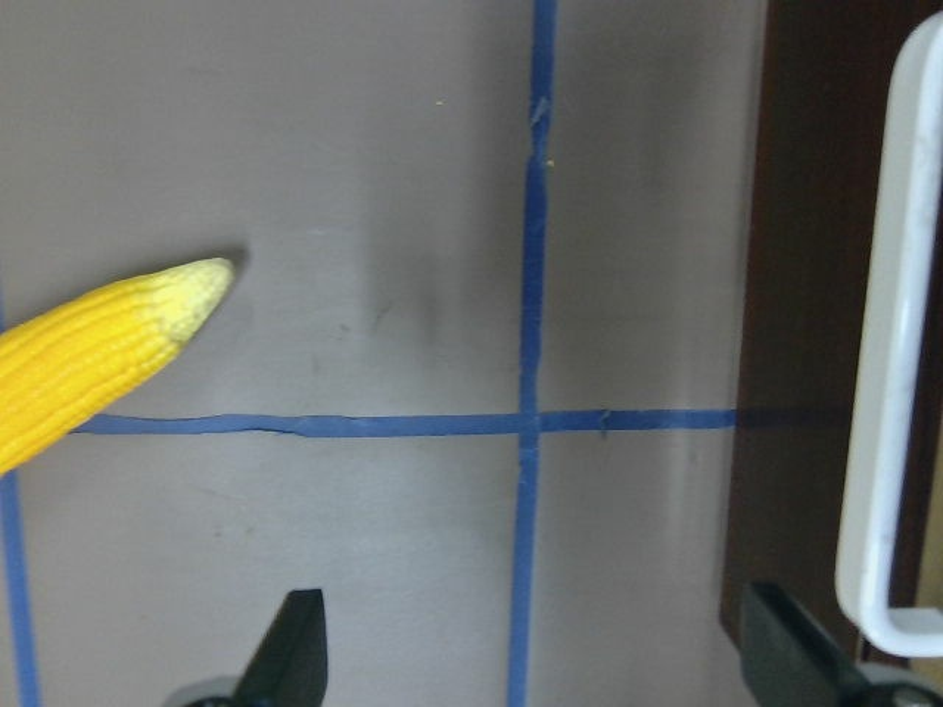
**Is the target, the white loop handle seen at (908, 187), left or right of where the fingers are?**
right

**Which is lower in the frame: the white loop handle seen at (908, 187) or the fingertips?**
the fingertips

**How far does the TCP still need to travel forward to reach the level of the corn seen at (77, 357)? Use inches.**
4.5 in

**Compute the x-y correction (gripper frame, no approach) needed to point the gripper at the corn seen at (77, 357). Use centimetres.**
17.1 cm left; 4.4 cm up

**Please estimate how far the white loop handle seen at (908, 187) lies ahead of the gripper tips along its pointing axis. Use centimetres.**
1.5 cm

